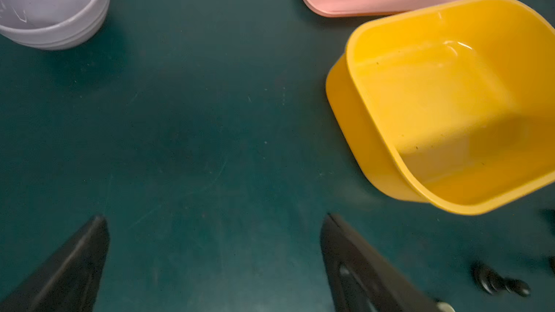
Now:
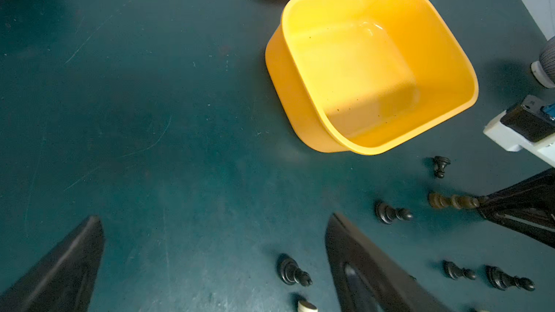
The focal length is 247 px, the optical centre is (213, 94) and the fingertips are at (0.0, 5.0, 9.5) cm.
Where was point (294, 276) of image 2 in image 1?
out of view
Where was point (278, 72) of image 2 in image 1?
[341, 106]
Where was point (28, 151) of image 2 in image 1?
[98, 188]
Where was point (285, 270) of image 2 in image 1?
out of view
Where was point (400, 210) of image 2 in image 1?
[512, 282]
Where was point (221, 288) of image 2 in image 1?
out of view
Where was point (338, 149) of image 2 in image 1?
[418, 199]
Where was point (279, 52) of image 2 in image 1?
[342, 85]
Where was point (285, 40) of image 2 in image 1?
[350, 71]
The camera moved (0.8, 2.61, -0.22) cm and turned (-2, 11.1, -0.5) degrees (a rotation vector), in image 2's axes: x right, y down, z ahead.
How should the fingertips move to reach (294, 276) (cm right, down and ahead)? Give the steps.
Match in image 1: out of view, so can't triangulate
Depth: about 21.1 cm
Right of the camera: about 6.9 cm
Down from the camera: about 14.6 cm
Offset = (right, down, depth) - fingertips = (6.9, 14.6, 21.1) - (0.0, 5.0, 9.5) = (6.9, 9.6, 11.6) cm
If I closed now, would that point be between the fingertips? no
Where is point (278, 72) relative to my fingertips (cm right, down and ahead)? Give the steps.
Match in image 1: (341, 106)
Lens distortion: small, but non-square pixels can throw off triangulation
Depth: about 26.2 cm
Right of the camera = (x - centre x) * depth / focal length = (278 - 213) * 26.2 / 247 = 6.9 cm
Down from the camera = (y - centre y) * depth / focal length = (72 - 94) * 26.2 / 247 = -2.3 cm
Offset = (right, down, depth) - fingertips = (6.9, -2.3, 26.2) - (0.0, 5.0, 9.5) = (6.9, -7.3, 16.7) cm
If I closed now, would that point be between the fingertips? no
